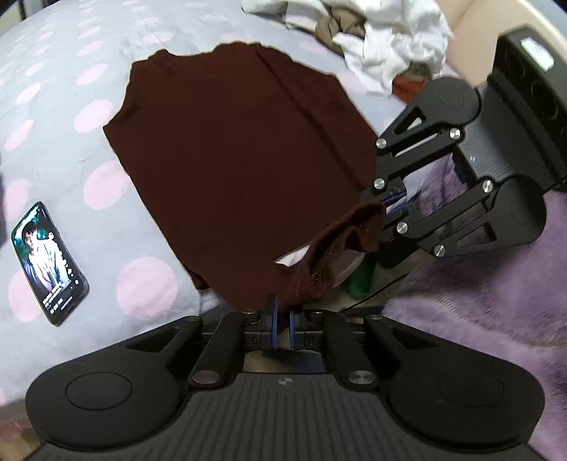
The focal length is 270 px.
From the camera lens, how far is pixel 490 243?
0.128 meters

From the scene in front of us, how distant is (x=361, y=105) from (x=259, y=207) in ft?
1.029

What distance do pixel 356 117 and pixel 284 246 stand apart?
283 mm

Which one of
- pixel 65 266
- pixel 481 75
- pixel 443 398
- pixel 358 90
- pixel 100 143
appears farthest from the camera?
pixel 481 75

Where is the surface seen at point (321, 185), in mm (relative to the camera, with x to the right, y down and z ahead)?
(51, -69, 365)

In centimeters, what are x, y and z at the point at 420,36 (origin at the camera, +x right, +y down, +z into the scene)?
(31.1, -45.8, 42.1)

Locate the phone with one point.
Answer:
[48, 262]

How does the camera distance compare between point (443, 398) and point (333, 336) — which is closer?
point (443, 398)

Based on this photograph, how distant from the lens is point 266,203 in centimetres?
33.7

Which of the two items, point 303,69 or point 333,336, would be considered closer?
point 333,336

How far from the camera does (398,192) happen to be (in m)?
0.162

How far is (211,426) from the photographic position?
0.044 meters

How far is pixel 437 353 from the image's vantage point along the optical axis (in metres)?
0.064

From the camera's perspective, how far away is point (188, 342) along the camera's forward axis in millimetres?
74

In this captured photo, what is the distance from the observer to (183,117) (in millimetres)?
348

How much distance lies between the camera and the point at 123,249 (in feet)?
0.911

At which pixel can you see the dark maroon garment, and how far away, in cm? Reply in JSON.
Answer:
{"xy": [241, 167], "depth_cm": 34.7}

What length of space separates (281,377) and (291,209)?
29.0 centimetres

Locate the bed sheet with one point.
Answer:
(64, 117)

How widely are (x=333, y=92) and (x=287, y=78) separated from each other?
8.9cm
